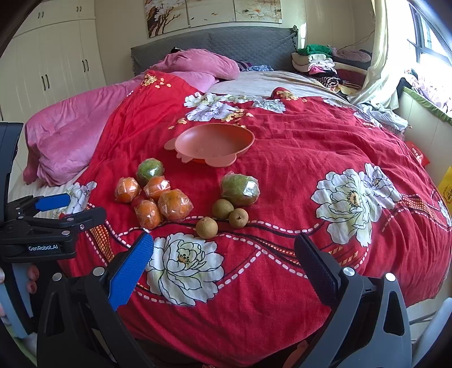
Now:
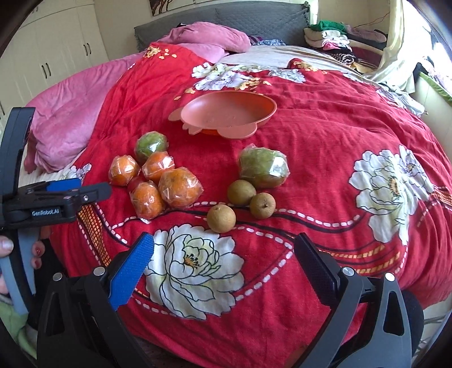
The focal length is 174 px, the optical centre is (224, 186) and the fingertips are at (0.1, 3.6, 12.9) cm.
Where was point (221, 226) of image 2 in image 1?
[207, 232]
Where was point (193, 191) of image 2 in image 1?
[185, 207]
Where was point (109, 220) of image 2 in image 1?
[116, 229]
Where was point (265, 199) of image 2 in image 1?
[240, 213]
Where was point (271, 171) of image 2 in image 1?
[245, 192]
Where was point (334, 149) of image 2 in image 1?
[300, 173]
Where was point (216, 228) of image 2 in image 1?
[203, 234]
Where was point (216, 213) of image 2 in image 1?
[203, 223]
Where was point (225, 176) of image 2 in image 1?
[210, 196]
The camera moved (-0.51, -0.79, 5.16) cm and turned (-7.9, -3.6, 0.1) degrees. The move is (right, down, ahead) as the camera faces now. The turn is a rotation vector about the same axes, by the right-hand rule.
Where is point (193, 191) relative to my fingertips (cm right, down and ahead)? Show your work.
In image 1: (185, 207)
Lens distortion: small
Without the rotation = (185, 207) rotated by (7.9, 3.6, -0.1) degrees = (197, 183)
Parallax in y = 183 - 191 = -8 px, too small to triangulate
Estimated depth: about 16.9 cm
Right of the camera = (x - centre x) * depth / focal length = (193 - 224) * 16.9 / 174 = -3.0 cm
Down from the camera = (y - centre y) * depth / focal length = (191 - 186) * 16.9 / 174 = 0.5 cm
Offset = (right, down, depth) - fingertips = (-3.0, 0.5, 16.9) - (0.1, 3.6, 12.9) = (-3.1, -3.1, 4.0) cm
If I closed now, would that point be between the fingertips? no
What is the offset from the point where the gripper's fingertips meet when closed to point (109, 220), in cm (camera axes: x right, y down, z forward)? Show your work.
In image 1: (116, 229)
Lens distortion: large, but it has little effect on this depth
Without the rotation = (116, 229) rotated by (7.9, 3.6, -0.1) degrees = (133, 203)
Parallax in x = 133 - 109 = 24 px
Pixels from centre = 133 - 224 = -91 px
Depth = (focal length * move right - pixels from centre * move ahead) / parallax = (174 * (-0.51) - (-91) * 5.16) / 24 = (-88.74 - (-469.56)) / 24 = 380.82 / 24 = 15.9 cm
Right of the camera: about -12.6 cm
Down from the camera: about 3.7 cm
Offset = (right, down, depth) - fingertips = (-12.6, 3.7, 15.9) - (0.1, 3.6, 12.9) = (-12.7, 0.1, 3.0) cm
If I closed now, would that point be between the fingertips? no
